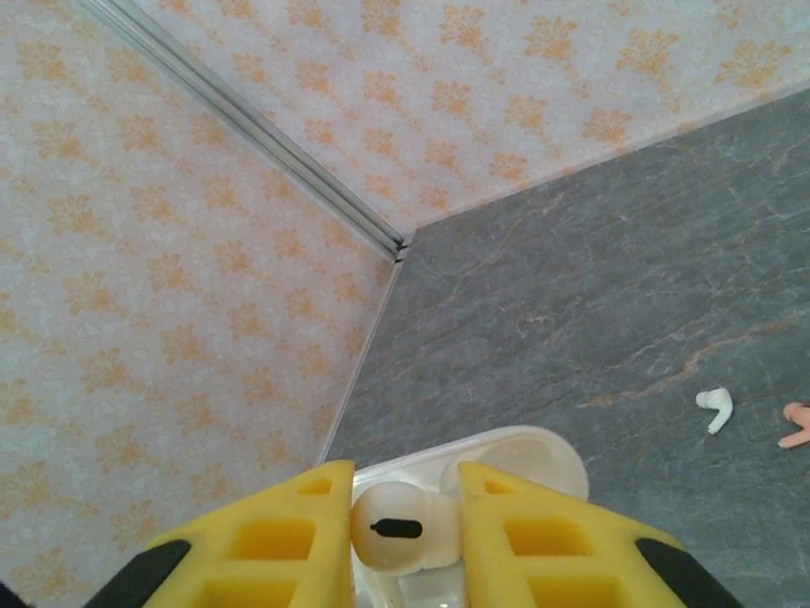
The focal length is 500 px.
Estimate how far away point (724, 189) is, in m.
0.453
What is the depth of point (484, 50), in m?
0.543
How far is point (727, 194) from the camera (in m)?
0.447
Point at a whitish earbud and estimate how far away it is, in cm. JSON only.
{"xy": [406, 526], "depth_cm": 8.5}
